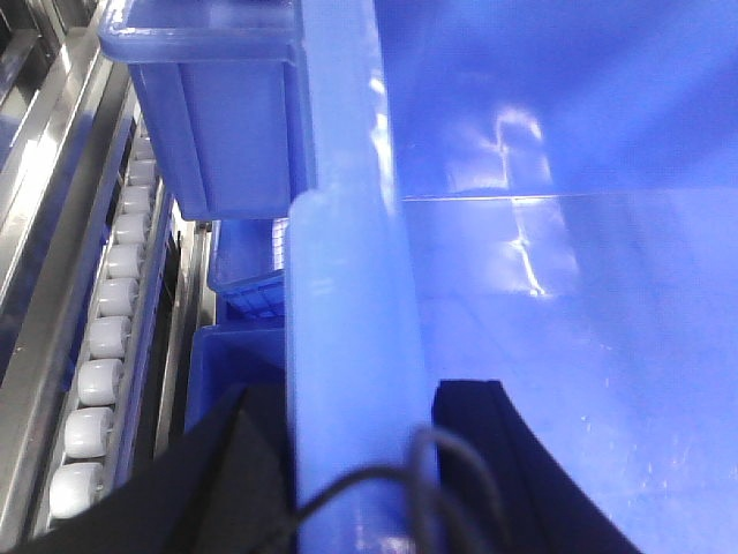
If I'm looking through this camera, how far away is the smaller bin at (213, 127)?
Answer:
389 millimeters
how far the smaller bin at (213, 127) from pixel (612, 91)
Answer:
248 millimeters
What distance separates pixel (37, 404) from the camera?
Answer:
414 millimeters
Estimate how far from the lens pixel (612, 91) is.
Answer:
271 millimeters
